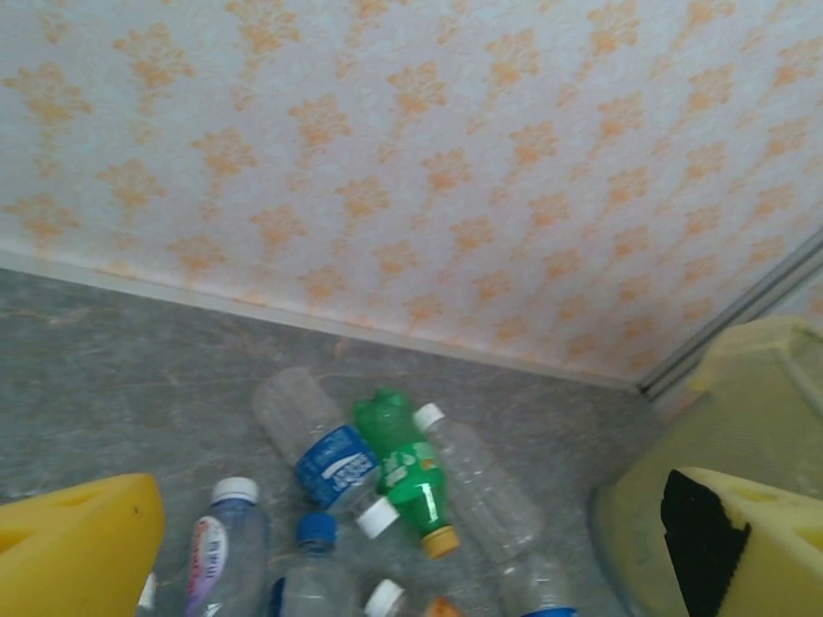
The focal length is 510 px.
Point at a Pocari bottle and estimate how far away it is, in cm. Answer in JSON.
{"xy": [336, 465], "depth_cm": 41.5}
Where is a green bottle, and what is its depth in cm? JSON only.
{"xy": [413, 482], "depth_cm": 44.5}
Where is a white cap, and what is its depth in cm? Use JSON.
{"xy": [381, 513], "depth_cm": 41.8}
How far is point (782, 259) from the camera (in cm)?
73.6
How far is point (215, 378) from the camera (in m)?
0.489
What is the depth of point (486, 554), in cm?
48.9
